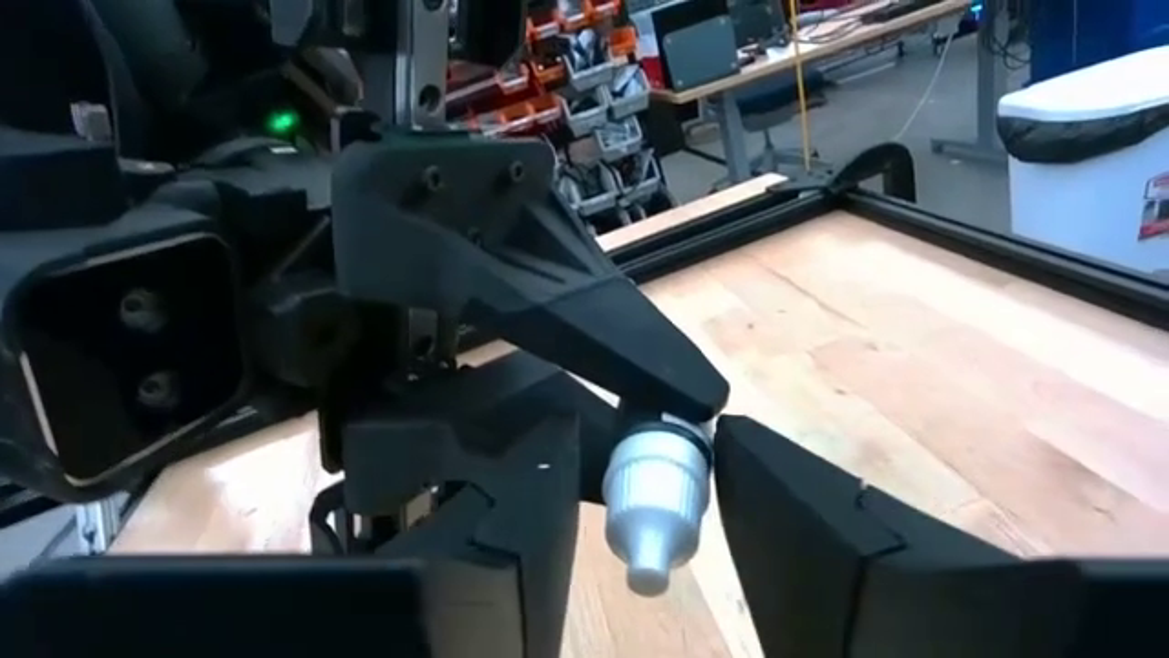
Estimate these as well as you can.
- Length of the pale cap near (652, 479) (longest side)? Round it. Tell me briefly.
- Around 1 in, longest side.
